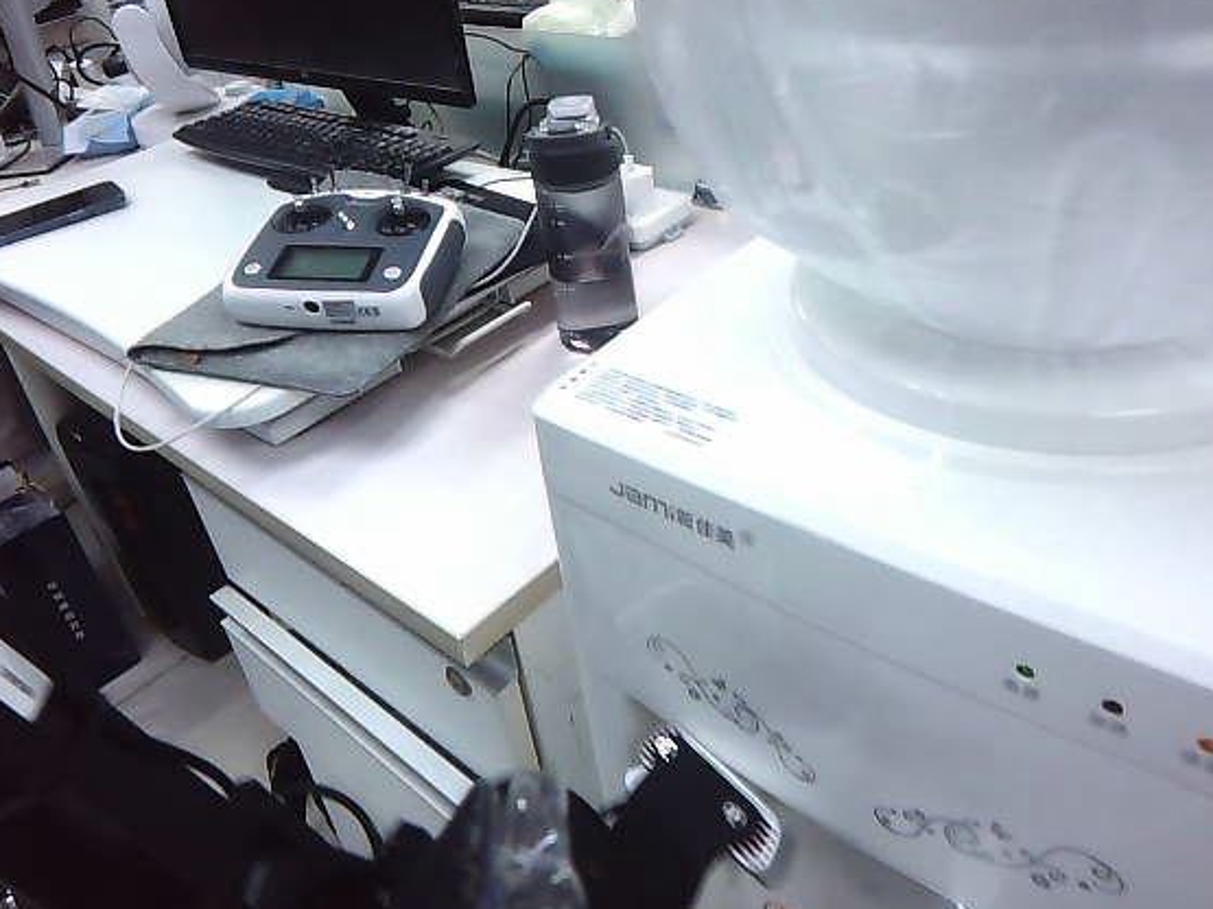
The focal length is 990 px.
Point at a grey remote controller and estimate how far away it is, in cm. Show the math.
Pixel: (339, 261)
Edges: (237, 260), (457, 260)
Apparent size = 457 − 237 = 220 px
Actual size ≈ 17.6 cm
Distance = focal length × actual size / apparent size = 990 × 17.6 / 220 = 79.2 cm
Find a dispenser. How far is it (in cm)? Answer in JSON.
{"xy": [860, 606], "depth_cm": 32.3}
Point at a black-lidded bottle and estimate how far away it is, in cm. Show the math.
Pixel: (580, 234)
Edges: (540, 228), (625, 217)
Apparent size = √((625 − 540)² + (228 − 217)²) = 86 px
Actual size ≈ 6.8 cm
Distance = focal length × actual size / apparent size = 990 × 6.8 / 86 = 78.3 cm
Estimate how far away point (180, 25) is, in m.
1.290
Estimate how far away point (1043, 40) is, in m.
0.238
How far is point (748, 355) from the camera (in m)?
0.410
